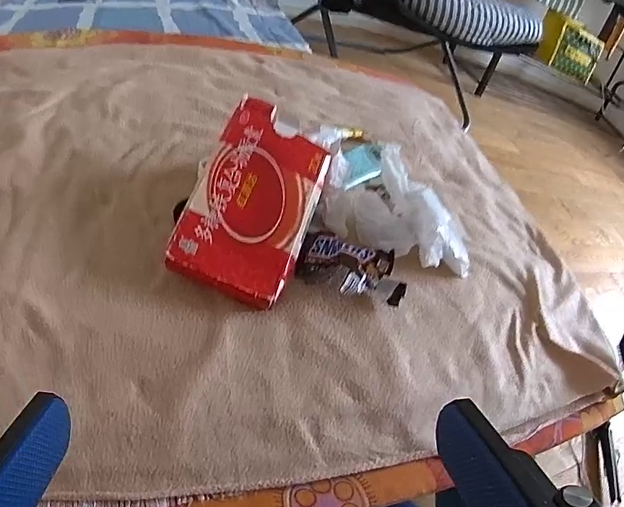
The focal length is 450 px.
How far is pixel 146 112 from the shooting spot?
0.41m

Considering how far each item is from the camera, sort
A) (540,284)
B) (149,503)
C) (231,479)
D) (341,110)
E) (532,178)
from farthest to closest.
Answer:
(532,178) > (341,110) > (540,284) > (231,479) > (149,503)

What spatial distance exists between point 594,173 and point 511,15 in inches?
41.53

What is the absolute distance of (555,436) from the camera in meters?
0.33

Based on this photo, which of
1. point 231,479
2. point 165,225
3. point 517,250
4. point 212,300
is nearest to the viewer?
point 231,479

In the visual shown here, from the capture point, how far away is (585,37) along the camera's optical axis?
1.72m

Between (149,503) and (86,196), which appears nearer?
(149,503)

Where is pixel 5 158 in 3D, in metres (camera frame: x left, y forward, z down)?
(0.260, 0.311, -0.086)

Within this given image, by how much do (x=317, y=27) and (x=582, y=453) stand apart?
180.2cm

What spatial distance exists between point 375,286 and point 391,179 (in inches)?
3.87

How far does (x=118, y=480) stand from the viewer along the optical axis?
200 millimetres

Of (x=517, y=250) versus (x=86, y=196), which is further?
(x=517, y=250)

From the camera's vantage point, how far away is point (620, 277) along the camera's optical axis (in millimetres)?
1207

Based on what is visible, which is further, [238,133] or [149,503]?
[238,133]

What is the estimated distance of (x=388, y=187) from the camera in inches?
14.21

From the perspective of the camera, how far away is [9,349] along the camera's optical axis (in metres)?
0.22

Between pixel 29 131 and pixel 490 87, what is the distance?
2094 mm

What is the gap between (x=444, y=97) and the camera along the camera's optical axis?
5.367ft

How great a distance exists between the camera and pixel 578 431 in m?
0.34

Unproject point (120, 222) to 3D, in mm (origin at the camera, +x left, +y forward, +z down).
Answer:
(141, 308, -24)

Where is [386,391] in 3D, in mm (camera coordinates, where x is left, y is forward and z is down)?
(-52, 290, 92)

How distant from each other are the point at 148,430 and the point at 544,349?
0.35 meters

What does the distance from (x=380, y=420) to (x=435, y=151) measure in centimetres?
36.9
